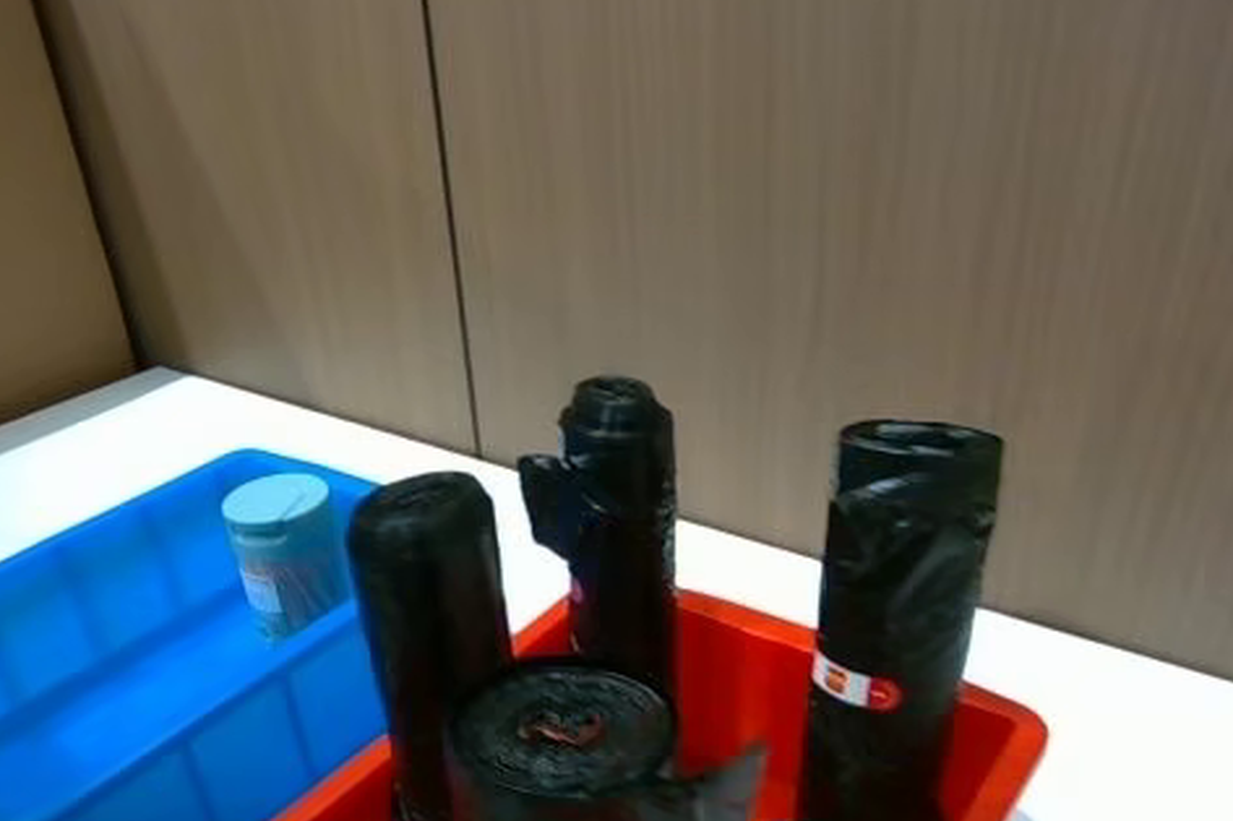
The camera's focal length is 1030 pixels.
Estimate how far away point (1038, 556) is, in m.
0.470
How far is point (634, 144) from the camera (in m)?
0.509
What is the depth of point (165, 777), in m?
0.355
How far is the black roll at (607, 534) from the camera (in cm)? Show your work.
Actual span ≈ 4.8 cm
Opposite edges: (533, 534), (673, 534)
Apparent span = 673 - 533 = 140 px
Distance from the camera = focal length × actual span / apparent span = 1030 × 4.8 / 140 = 35.3 cm
